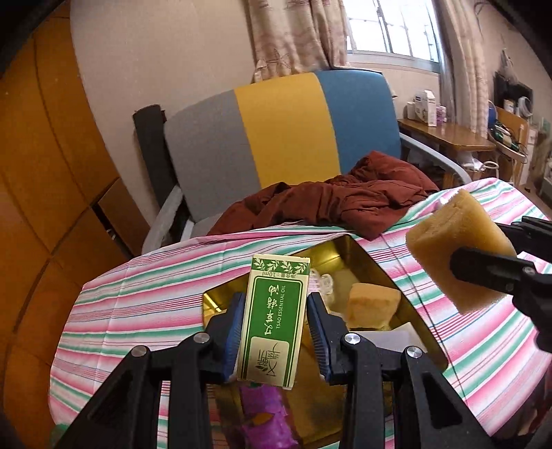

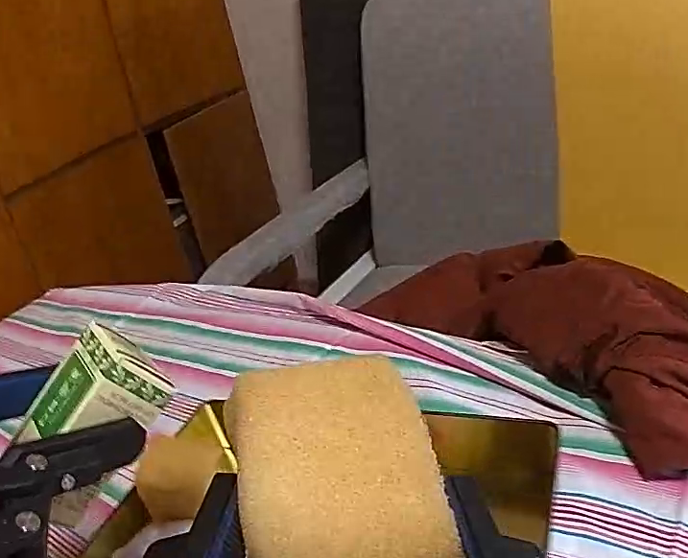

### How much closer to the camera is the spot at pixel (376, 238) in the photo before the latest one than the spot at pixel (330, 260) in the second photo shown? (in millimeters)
950 mm

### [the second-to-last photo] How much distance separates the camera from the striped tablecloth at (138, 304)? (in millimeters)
about 419 mm

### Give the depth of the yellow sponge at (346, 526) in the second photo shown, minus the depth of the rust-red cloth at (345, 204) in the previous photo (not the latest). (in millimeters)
-318 mm

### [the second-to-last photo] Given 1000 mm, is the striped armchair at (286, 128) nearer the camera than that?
yes

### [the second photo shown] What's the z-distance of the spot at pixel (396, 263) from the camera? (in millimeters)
about 1155 mm

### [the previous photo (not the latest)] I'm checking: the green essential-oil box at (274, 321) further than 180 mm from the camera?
no

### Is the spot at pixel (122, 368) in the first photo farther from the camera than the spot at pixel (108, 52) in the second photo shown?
no

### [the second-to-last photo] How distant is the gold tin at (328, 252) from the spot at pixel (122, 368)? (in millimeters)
about 347 mm

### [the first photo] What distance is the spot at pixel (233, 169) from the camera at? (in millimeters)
about 896 mm

